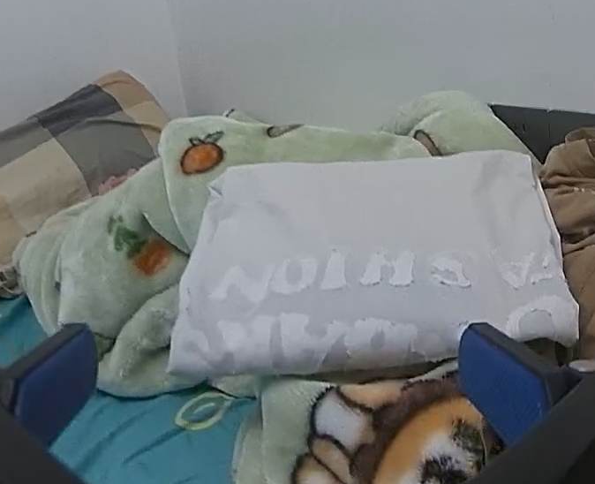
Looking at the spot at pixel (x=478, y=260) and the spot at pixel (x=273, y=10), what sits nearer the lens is the spot at pixel (x=478, y=260).
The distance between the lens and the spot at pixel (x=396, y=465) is 366mm.
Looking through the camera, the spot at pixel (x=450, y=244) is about 468mm away.
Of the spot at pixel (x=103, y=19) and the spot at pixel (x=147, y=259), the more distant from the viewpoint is the spot at pixel (x=103, y=19).
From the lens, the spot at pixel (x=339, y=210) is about 527mm away.
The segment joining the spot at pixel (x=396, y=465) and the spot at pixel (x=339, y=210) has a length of 226mm.
